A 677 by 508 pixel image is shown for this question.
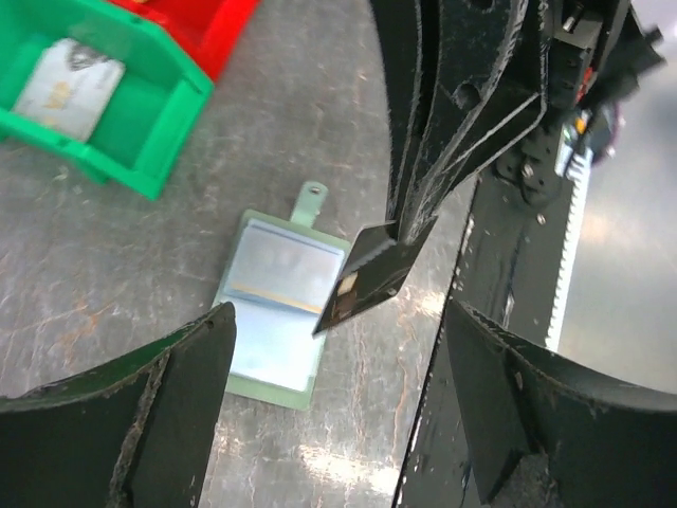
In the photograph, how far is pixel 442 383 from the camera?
396mm

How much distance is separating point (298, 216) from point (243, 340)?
0.125 m

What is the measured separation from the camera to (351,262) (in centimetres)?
16.3

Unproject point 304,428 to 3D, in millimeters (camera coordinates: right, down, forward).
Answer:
(-36, 152, 364)

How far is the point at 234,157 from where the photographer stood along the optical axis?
0.394 meters

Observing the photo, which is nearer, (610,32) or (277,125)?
(610,32)

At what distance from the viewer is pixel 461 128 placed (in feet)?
0.439

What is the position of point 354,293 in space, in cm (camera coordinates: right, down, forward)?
(0.4, 1.7, 18.0)

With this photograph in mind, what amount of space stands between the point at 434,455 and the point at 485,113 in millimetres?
331

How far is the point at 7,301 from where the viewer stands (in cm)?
33.3

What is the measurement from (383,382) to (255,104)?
0.296m

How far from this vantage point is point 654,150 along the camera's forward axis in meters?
0.505

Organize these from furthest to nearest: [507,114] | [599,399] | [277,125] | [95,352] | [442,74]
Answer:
[277,125], [95,352], [507,114], [442,74], [599,399]

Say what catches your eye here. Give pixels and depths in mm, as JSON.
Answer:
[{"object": "dark credit card", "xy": [372, 273], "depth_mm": 183}]

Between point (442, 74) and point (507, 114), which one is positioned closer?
point (442, 74)

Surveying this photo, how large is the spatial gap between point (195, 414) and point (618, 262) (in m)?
0.499

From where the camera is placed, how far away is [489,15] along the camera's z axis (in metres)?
0.099

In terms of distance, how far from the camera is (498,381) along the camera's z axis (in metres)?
0.097
